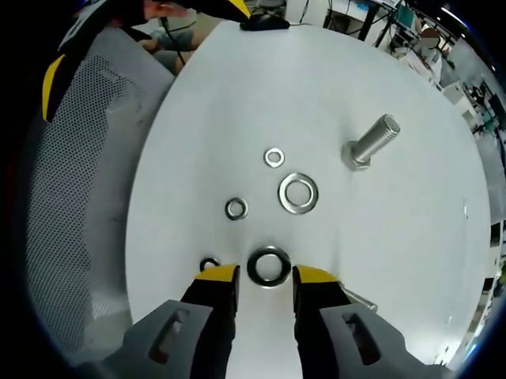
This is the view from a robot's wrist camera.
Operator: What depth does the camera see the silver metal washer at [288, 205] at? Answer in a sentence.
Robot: The depth at the silver metal washer at [288, 205] is 5.4 inches.
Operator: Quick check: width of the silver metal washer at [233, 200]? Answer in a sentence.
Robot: The breadth of the silver metal washer at [233, 200] is about 0.7 inches.
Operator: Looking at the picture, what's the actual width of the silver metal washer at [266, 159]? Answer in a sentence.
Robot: A grasp on the silver metal washer at [266, 159] requires a jaw opening of about 0.7 inches.
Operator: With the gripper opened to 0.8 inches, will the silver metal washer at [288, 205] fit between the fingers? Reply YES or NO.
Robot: NO
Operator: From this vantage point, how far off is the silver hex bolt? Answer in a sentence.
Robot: The camera is separated from the silver hex bolt by 5.2 inches.
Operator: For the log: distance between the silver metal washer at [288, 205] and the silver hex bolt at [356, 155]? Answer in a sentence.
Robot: The straight-line distance between the silver metal washer at [288, 205] and the silver hex bolt at [356, 155] is 3.1 inches.
